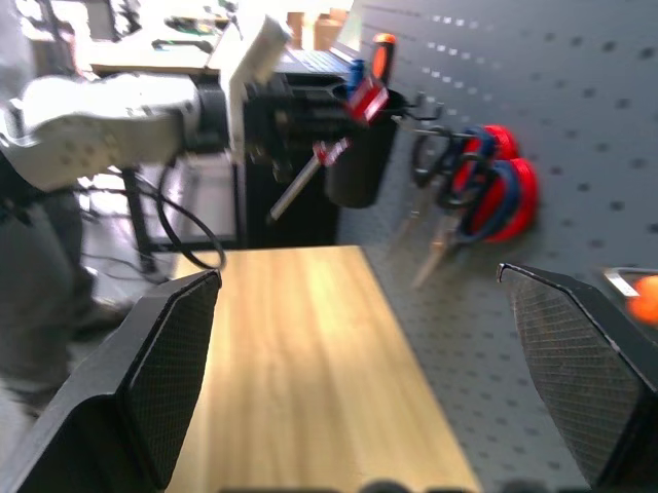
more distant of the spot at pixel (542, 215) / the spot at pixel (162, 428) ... The spot at pixel (542, 215).
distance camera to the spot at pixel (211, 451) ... 366 mm.
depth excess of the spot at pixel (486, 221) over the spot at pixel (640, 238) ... 88 mm.
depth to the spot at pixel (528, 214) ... 271 mm.
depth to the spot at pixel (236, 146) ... 333 mm.
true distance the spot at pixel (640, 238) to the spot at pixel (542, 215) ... 67 mm.
